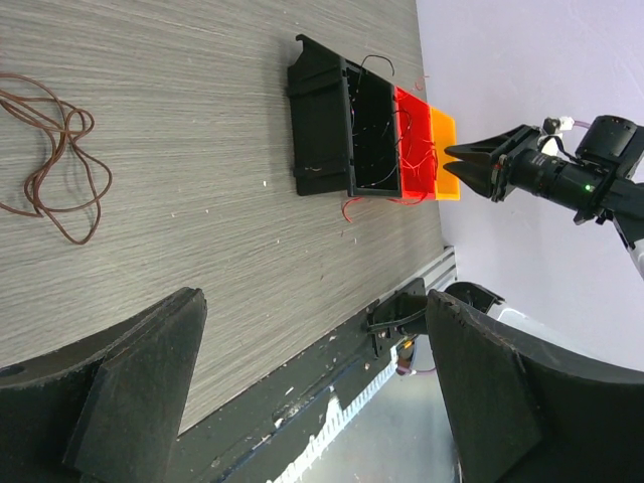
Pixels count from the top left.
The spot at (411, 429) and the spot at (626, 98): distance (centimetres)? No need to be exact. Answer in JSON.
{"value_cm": 67}

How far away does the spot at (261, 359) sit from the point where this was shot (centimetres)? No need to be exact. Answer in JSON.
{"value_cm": 39}

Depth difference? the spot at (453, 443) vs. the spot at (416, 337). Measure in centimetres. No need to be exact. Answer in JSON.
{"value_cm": 14}

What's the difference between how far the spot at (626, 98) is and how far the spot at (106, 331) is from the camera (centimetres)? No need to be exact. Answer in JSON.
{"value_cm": 57}

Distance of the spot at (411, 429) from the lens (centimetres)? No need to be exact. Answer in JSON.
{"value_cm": 67}

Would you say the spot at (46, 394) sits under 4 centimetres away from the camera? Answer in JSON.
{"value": false}

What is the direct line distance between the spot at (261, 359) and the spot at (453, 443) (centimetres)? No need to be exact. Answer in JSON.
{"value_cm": 64}

